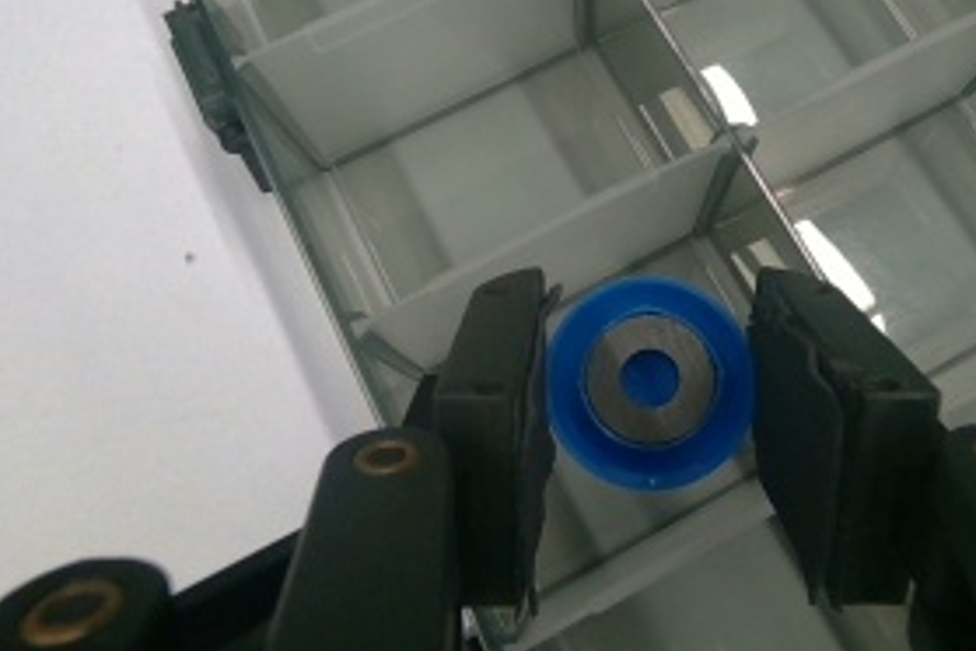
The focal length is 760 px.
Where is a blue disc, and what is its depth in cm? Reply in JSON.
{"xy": [638, 467], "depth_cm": 8.6}
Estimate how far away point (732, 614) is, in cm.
13.7
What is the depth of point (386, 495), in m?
0.062
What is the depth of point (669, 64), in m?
0.125
